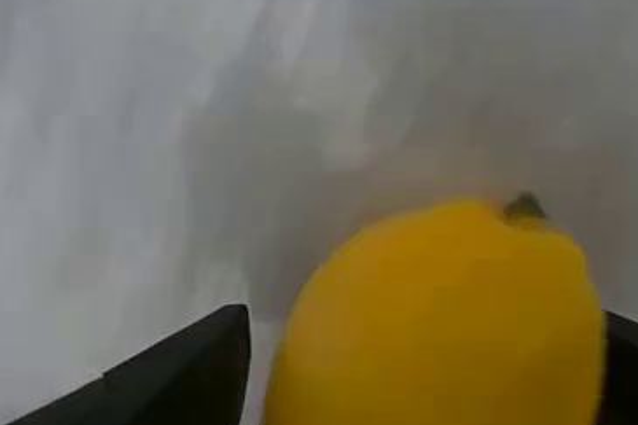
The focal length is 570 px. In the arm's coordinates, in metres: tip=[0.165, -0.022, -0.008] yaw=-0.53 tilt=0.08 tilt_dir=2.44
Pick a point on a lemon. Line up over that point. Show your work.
Lemon: at (436, 378)
Going straight down, the gripper lands at: (406, 338)
Gap right in the image ≈ 0.003 m
Gap up in the image ≈ 0.012 m (as if seen from straight overhead; perspective puts the point's pixel below the landing spot)
Image right, in the arm's axes = (cos(yaw), sin(yaw)) = (cos(-0.53), sin(-0.53)) = (0.863, -0.506)
Image up, in the arm's axes = (-sin(yaw), cos(yaw)) = (0.506, 0.863)
Move = gap right × image right + gap up × image up = 0.003 × (0.863, -0.506) + 0.012 × (0.506, 0.863) = (0.009, 0.009) m
Target = tip + move = (0.165, -0.022) + (0.009, 0.009) = (0.174, -0.013) m
Length of the move = √(0.009² + 0.009²) = 0.013 m
Lined up before moving (within 0.02 m)? 0.013 < 0.02, so yes
